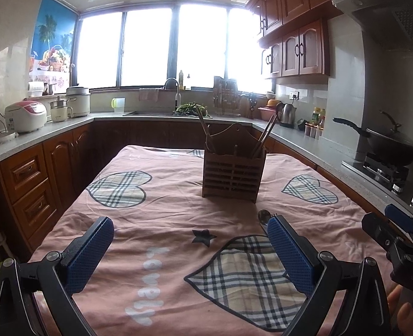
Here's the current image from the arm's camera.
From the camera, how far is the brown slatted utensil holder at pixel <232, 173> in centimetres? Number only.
44.6
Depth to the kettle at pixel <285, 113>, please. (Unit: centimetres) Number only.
161.6
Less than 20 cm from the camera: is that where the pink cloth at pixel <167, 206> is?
No
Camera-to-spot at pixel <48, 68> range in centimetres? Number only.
126.3
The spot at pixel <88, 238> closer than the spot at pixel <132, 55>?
Yes
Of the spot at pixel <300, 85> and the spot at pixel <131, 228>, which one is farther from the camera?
spot at pixel <300, 85>
